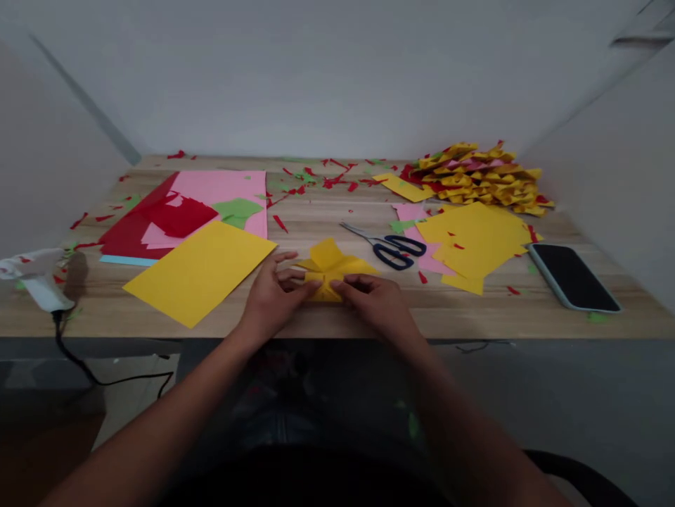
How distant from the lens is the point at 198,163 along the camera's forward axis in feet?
1.706

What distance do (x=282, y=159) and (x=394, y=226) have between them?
1.289ft

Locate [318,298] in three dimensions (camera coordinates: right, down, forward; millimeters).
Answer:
(-26, 78, 290)

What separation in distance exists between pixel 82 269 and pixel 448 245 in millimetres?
641

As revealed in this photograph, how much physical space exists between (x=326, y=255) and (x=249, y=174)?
418 mm

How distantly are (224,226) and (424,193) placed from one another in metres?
0.459

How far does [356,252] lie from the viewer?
403 millimetres

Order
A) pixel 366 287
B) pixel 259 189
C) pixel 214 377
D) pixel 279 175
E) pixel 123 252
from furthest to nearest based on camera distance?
pixel 279 175 > pixel 259 189 > pixel 123 252 > pixel 366 287 > pixel 214 377

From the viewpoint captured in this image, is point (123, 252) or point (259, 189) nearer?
point (123, 252)

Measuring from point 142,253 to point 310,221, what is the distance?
31.2 centimetres

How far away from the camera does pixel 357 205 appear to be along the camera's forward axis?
0.492 meters

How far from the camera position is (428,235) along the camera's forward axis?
0.455 metres

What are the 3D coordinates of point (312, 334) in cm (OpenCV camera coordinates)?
(-3.7, 15.5, 31.7)

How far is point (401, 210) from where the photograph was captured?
501mm

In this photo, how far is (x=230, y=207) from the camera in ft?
1.385

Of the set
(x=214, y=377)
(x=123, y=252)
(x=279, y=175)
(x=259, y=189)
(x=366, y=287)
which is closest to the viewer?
(x=214, y=377)

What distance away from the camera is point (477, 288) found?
1.297ft

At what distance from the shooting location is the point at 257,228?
402mm

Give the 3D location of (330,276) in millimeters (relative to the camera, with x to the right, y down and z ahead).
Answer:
(-10, 41, 296)

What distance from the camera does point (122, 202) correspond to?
0.403 metres

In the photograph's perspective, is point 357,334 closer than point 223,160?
Yes

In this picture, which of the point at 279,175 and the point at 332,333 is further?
the point at 279,175

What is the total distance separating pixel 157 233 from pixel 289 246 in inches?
9.54
